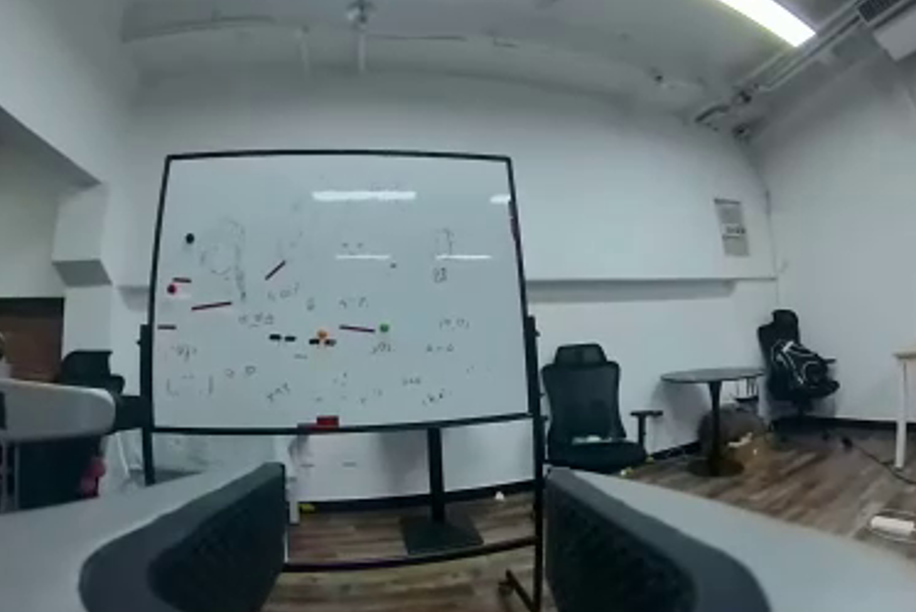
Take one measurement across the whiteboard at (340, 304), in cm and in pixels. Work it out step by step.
Real size ~ 90.2 cm
Opposite edges: (340, 153), (340, 426)
Size in the image = 426 - 153 = 273 px
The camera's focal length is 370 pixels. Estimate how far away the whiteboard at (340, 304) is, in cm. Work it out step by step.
Depth = focal length * real size / size in the image = 370 * 90.2 / 273 = 122.2 cm
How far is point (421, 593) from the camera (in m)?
1.369
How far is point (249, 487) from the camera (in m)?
0.081
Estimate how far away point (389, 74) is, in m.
2.660
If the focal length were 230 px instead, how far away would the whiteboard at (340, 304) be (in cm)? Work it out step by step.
Depth = focal length * real size / size in the image = 230 * 90.2 / 273 = 76.0 cm
